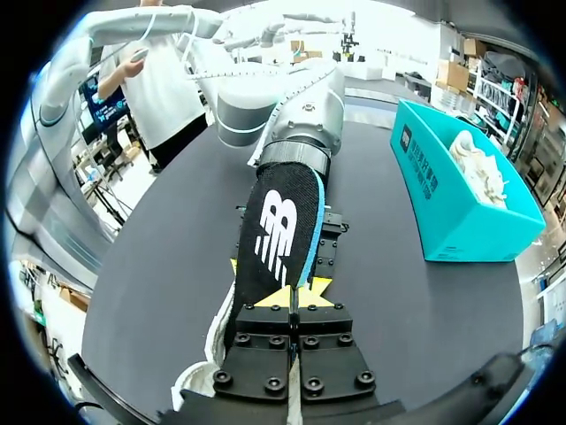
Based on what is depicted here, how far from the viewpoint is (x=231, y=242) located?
0.285 metres

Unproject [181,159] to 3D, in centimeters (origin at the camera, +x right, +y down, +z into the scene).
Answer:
(-35.2, -18.0, 47.8)

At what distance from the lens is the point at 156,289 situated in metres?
0.231

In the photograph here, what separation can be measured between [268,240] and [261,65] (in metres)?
0.280

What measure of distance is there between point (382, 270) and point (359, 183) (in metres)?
0.182

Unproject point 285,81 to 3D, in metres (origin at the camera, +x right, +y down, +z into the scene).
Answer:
(-0.016, -0.216, 0.236)

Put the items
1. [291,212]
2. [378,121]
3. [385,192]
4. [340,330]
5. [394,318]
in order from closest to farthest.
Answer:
1. [340,330]
2. [291,212]
3. [394,318]
4. [385,192]
5. [378,121]

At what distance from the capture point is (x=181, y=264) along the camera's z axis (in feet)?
0.858

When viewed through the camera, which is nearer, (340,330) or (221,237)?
(340,330)

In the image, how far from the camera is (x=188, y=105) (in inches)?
25.93

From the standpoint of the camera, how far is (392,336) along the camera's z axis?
178 mm

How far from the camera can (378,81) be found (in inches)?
49.39

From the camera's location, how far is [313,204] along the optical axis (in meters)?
0.111

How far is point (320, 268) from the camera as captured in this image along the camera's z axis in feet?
0.630

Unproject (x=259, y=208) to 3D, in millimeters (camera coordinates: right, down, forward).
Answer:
(-25, -7, 127)

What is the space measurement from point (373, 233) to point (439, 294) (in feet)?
0.492

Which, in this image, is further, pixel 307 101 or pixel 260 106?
pixel 260 106

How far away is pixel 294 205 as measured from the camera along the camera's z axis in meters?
0.116

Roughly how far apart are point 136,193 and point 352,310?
257.7cm

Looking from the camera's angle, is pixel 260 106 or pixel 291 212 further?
pixel 260 106

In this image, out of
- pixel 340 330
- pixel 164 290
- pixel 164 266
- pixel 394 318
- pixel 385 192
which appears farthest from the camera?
pixel 385 192

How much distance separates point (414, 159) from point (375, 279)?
24.7cm

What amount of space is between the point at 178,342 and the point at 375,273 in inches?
11.91
